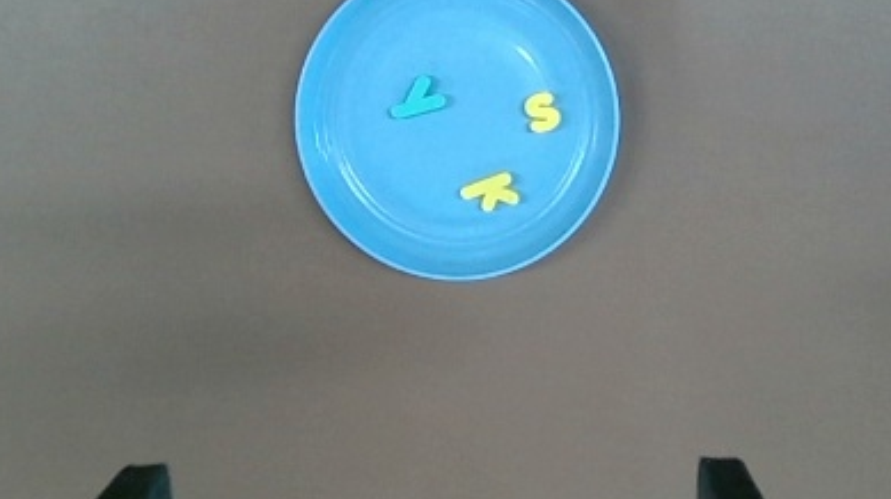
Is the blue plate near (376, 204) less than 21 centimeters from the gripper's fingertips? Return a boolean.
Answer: False
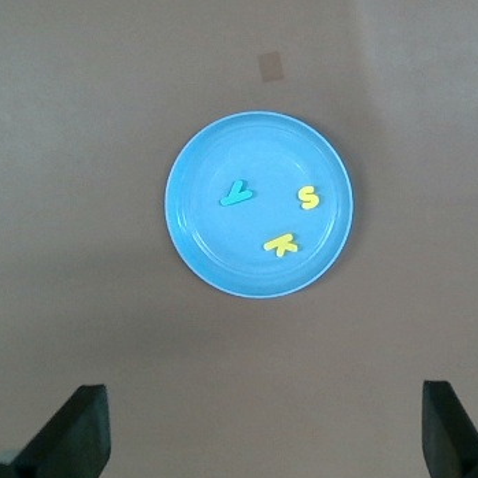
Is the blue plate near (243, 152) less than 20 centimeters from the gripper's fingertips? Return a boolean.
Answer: False
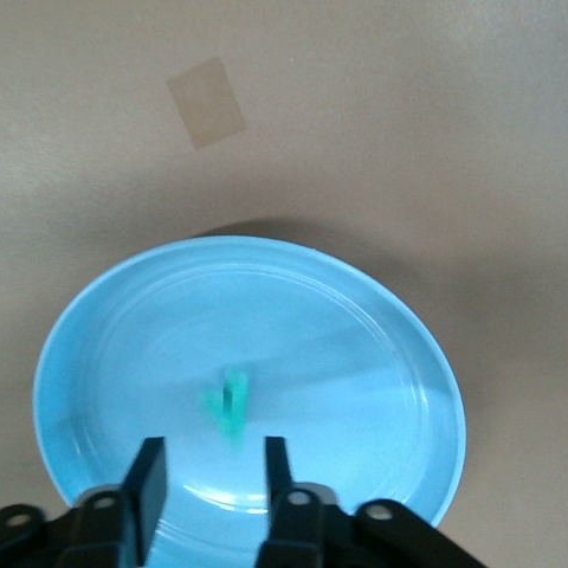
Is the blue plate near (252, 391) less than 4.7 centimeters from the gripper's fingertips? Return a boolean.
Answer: False
